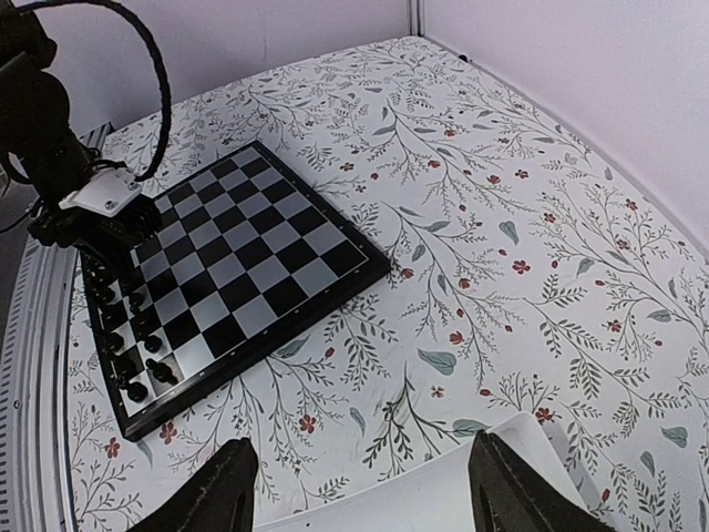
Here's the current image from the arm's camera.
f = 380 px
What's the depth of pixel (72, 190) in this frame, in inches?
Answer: ~10in
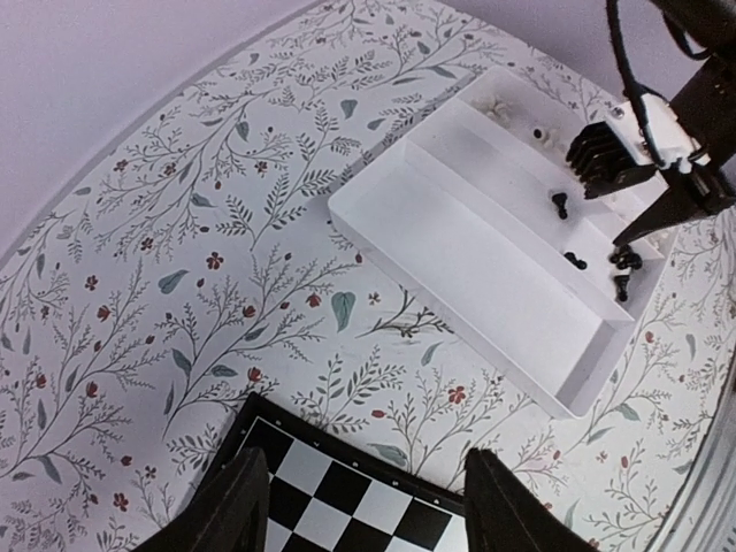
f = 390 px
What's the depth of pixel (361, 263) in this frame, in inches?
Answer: ~13in
